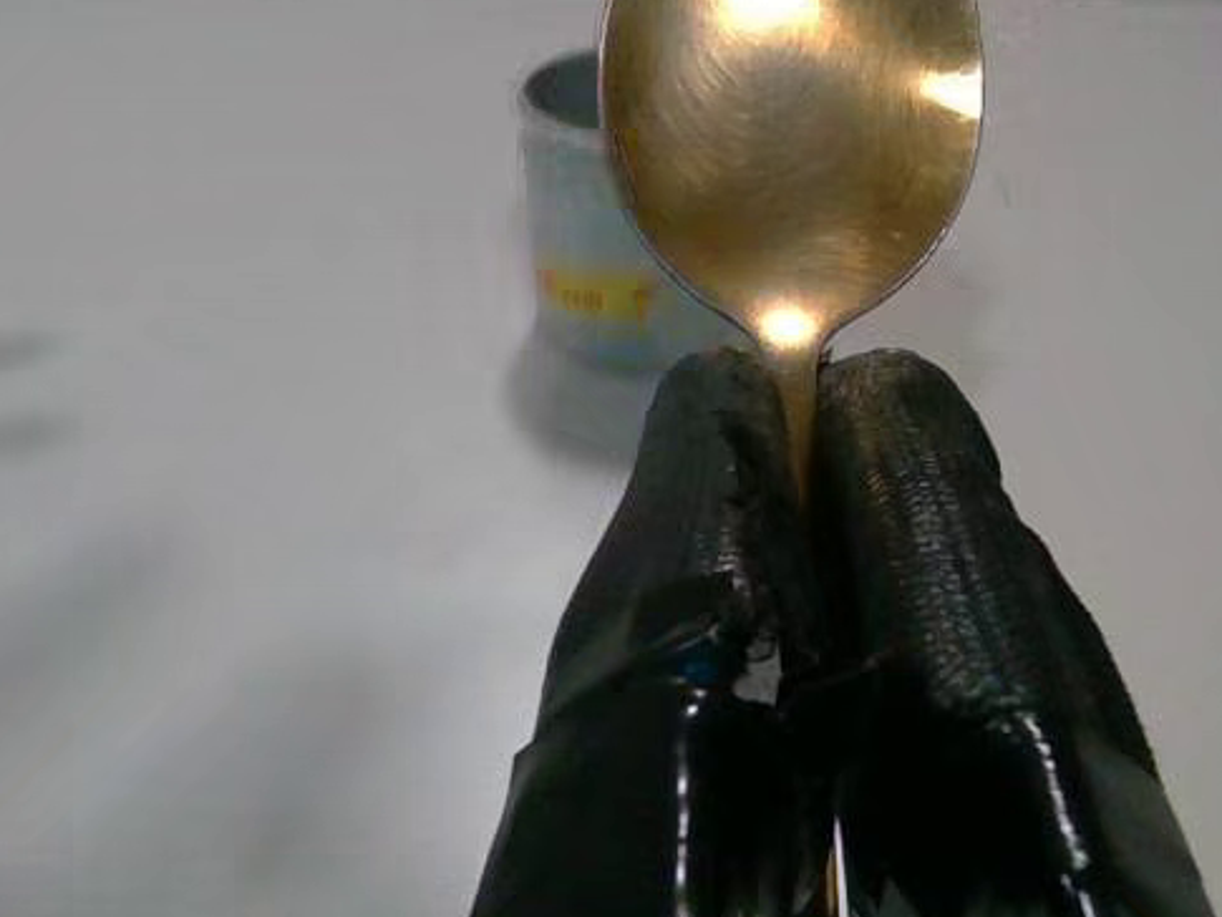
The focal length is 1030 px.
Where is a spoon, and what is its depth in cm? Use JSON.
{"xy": [794, 34], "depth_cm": 11.6}
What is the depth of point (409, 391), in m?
0.299
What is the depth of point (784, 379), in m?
0.110
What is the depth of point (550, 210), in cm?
28.3
